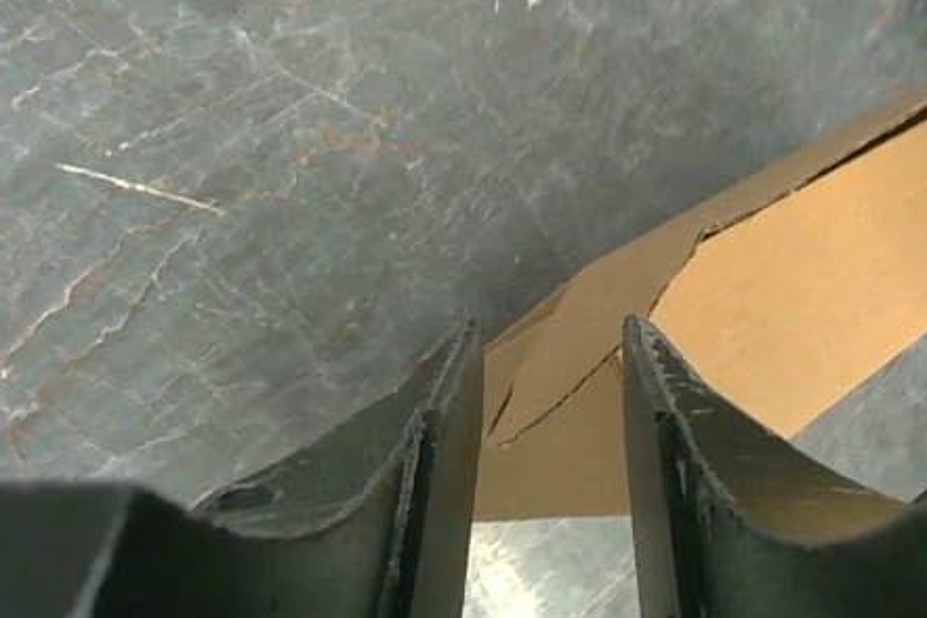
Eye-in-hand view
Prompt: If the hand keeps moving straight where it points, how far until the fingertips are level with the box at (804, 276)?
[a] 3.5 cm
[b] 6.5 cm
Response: b

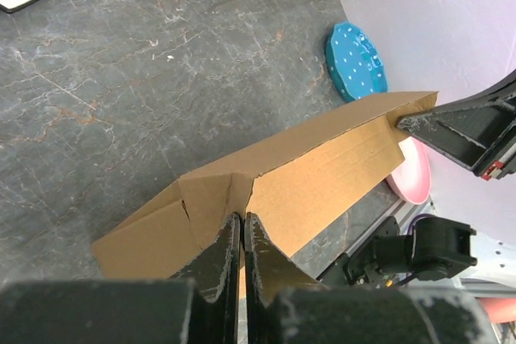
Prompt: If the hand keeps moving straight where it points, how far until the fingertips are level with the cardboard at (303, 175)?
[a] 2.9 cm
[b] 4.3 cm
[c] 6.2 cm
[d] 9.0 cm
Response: c

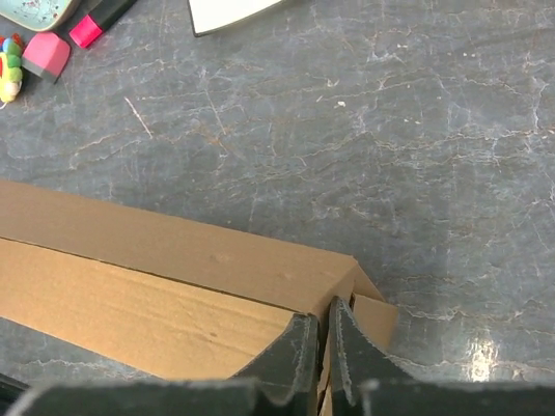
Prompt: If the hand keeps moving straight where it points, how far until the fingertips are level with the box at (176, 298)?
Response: 0.9 cm.

